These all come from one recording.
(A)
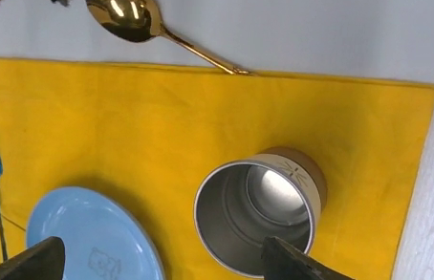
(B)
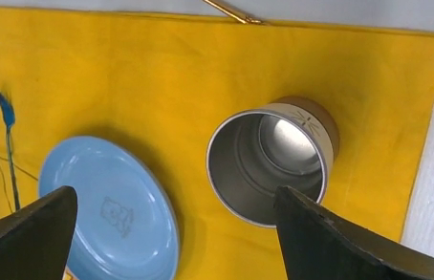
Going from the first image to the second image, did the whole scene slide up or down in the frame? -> up
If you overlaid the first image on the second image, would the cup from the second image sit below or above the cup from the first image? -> above
